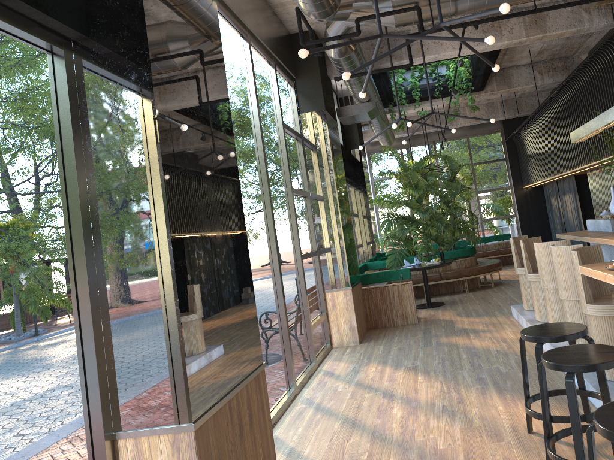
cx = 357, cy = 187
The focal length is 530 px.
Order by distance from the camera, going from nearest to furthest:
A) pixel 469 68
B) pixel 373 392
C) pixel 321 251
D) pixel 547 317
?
pixel 373 392 < pixel 547 317 < pixel 321 251 < pixel 469 68

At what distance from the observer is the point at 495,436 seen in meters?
3.62

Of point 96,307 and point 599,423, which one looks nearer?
point 599,423

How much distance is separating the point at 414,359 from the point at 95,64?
4.69m

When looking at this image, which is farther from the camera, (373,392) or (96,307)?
(373,392)

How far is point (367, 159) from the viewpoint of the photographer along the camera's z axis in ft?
51.1

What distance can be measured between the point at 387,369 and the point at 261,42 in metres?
3.88

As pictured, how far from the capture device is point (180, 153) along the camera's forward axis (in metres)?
2.65

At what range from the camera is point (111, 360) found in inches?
95.4

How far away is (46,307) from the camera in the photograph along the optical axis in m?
2.19

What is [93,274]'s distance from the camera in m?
2.43

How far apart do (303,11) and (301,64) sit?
2744 millimetres

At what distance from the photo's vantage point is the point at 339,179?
25.3 feet

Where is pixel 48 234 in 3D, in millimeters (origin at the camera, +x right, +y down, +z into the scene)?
(-1320, 201, 2271)

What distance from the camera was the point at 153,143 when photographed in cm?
246

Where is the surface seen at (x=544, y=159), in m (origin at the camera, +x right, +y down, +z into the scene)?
(4.19, -0.64, 11.97)

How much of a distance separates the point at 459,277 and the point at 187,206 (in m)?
8.45

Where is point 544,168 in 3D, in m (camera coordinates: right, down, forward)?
(4.25, -0.43, 12.15)

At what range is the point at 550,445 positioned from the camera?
287 cm

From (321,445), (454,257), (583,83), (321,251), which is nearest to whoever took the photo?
(321,445)

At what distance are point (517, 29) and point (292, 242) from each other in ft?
15.2

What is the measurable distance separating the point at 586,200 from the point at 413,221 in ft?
12.5

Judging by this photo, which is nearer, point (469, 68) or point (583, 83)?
point (583, 83)
